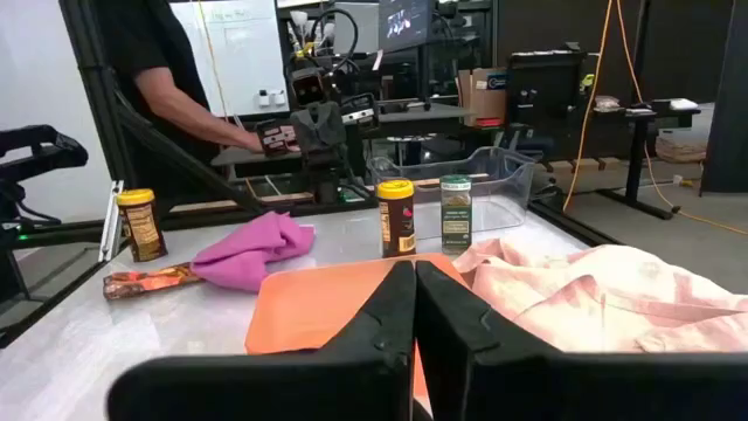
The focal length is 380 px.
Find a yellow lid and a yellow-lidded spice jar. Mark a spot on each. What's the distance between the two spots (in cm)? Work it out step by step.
Yellow lid: pixel (395, 188), depth ≈ 50.2 cm
Yellow-lidded spice jar: pixel (136, 200), depth ≈ 56.9 cm
Gap across the image ≈ 38.9 cm
Depth gap = 56.9 - 50.2 = 6.7 cm
Total distance = sqrt(gap across the image^2 + depth gap^2) = sqrt(38.9^2 + 6.7^2) = 39.5 cm
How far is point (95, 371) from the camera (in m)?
0.360
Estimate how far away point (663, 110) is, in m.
2.085
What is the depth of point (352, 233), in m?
0.654
